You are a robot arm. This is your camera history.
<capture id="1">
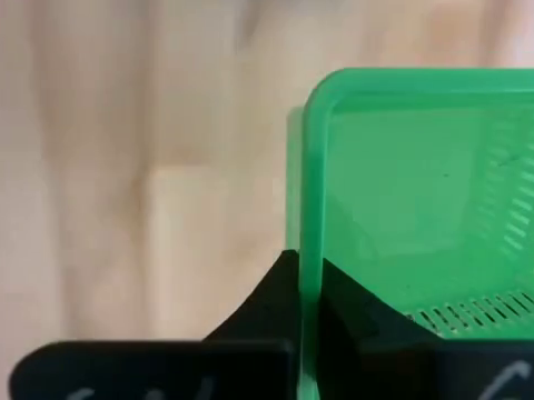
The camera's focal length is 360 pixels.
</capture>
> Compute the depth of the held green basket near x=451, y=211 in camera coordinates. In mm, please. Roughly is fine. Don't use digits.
One hundred eighty-eight millimetres
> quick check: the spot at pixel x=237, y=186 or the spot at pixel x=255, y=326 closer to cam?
The spot at pixel x=255, y=326
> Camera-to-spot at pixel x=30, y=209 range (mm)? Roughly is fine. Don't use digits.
One hundred fifty-eight millimetres
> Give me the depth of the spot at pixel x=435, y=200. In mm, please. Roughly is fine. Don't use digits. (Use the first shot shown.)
One hundred eighty-four millimetres
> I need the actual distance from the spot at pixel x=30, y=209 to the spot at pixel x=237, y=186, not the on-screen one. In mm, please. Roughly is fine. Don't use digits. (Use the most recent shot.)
One hundred millimetres
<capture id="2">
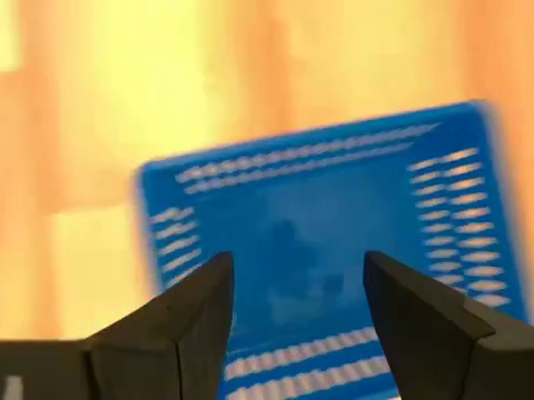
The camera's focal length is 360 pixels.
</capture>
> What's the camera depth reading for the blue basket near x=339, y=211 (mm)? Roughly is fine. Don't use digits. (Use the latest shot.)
Two hundred two millimetres
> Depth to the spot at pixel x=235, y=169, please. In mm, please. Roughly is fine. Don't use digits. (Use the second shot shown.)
One hundred ninety millimetres
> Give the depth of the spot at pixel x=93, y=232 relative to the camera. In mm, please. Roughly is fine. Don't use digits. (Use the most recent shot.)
One hundred ninety millimetres
